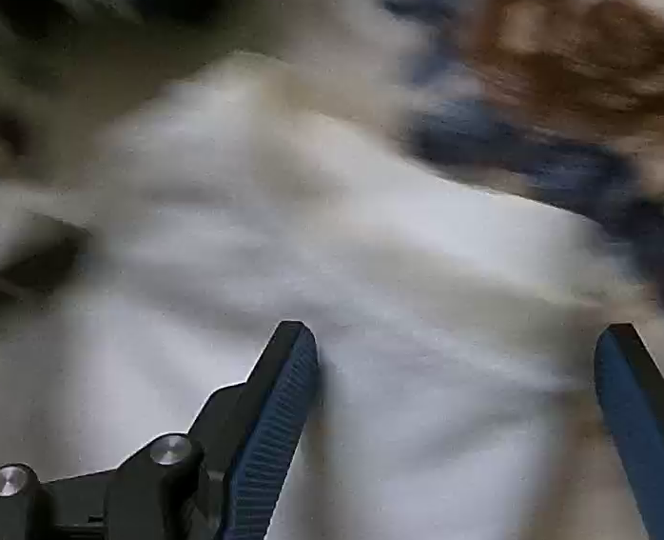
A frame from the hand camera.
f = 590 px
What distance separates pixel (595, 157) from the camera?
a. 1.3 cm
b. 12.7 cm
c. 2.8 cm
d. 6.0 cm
b
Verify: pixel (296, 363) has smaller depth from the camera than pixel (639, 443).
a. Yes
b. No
b
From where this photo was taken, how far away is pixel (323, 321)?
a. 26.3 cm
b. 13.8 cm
b
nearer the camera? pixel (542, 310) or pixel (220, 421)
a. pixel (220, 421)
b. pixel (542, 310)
a
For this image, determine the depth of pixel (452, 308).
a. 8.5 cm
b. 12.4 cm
b
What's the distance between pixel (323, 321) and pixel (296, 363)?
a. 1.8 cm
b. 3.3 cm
a
